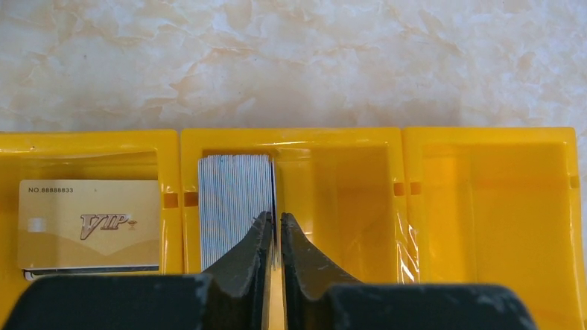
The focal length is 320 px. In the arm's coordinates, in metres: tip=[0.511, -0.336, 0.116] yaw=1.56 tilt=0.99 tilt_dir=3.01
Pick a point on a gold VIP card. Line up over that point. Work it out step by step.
Gold VIP card: pixel (90, 224)
Spot straight below the gripper: (276, 220)
Gap right in the image ~ -0.106 m
Gap up in the image ~ -0.004 m
Image right, in the arm's axes = (cos(yaw), sin(yaw)) = (cos(1.56), sin(1.56)) = (0.011, 1.000)
Image up, in the arm's axes = (-sin(yaw), cos(yaw)) = (-1.000, 0.011)
Move = gap right * image right + gap up * image up = -0.106 * (0.011, 1.000) + (-0.004) * (-1.000, 0.011) = (0.003, -0.106) m
Goal = tip + move = (0.511, -0.336) + (0.003, -0.106) = (0.514, -0.442) m
Distance to move = sqrt(0.003**2 + (-0.106)**2) = 0.106 m
Lined up before moving (within 0.02 m)? 0.106 >= 0.02, so no
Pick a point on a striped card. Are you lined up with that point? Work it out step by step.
Striped card: pixel (235, 202)
Spot straight below the gripper: (276, 220)
Gap right in the image ~ -0.019 m
Gap up in the image ~ 0.009 m
Image right, in the arm's axes = (cos(yaw), sin(yaw)) = (cos(1.56), sin(1.56)) = (0.011, 1.000)
Image up, in the arm's axes = (-sin(yaw), cos(yaw)) = (-1.000, 0.011)
Move = gap right * image right + gap up * image up = -0.019 * (0.011, 1.000) + 0.009 * (-1.000, 0.011) = (-0.009, -0.019) m
Goal = tip + move = (0.511, -0.336) + (-0.009, -0.019) = (0.502, -0.355) m
Distance to move = sqrt((-0.009)**2 + (-0.019)**2) = 0.021 m
Lined up (within 0.02 m)? 0.021 >= 0.02, so no
